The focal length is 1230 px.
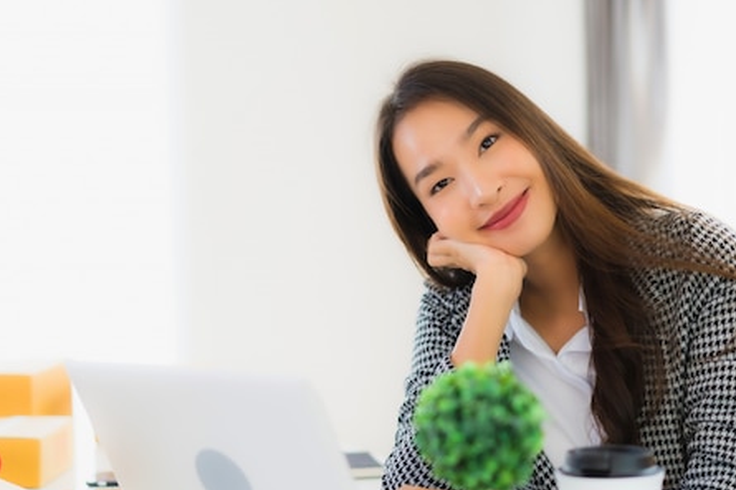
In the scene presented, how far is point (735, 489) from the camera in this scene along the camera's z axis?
48.1 inches

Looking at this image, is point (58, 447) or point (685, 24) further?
point (685, 24)

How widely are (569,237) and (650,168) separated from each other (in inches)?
96.4

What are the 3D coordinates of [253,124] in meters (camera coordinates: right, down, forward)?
(-0.37, -0.39, 4.06)

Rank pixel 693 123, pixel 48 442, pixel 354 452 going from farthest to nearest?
pixel 693 123 → pixel 354 452 → pixel 48 442

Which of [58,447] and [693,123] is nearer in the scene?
[58,447]

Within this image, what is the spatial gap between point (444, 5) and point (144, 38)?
3.26 feet

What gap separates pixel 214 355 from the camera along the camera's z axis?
4.05m

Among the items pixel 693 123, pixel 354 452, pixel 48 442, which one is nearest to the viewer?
pixel 48 442

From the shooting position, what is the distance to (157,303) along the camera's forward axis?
13.2ft

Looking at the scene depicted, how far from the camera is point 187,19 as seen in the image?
159 inches

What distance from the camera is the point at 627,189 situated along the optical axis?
1.56m

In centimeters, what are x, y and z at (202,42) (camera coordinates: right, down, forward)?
(-54, -66, 404)

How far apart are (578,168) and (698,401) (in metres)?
0.36

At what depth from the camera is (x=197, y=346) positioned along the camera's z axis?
4.04 metres

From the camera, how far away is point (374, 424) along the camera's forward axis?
4.11 m

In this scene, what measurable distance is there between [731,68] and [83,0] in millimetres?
2052

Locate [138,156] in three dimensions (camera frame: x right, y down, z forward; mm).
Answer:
(-747, -287, 4024)

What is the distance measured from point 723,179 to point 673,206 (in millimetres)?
2244

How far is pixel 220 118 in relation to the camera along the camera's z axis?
405 centimetres

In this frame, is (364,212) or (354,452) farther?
(364,212)

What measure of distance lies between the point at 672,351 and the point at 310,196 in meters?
2.74

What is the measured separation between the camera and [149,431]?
41.9 inches
